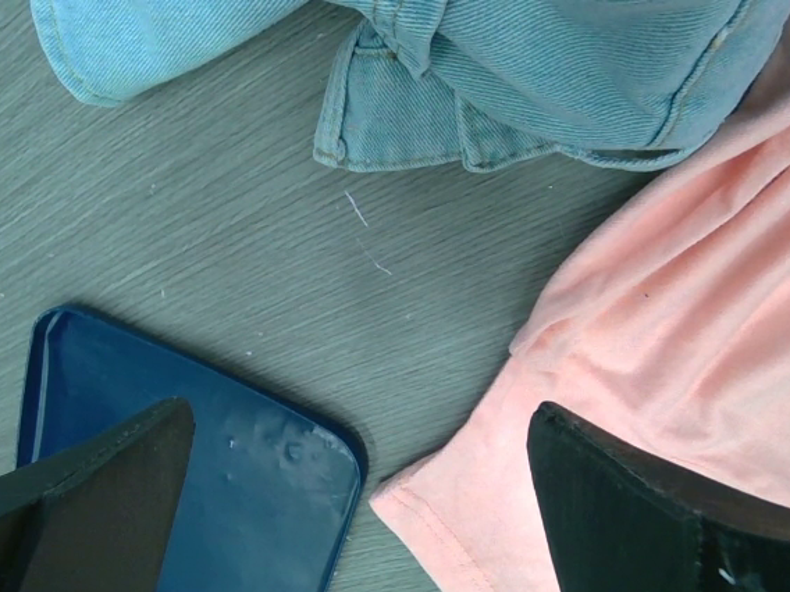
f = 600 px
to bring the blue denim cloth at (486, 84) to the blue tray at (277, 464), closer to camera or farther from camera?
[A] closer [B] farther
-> B
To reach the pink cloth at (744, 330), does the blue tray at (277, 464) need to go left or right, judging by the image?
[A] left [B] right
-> B
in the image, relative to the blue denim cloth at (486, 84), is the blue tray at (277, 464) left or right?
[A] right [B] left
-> B
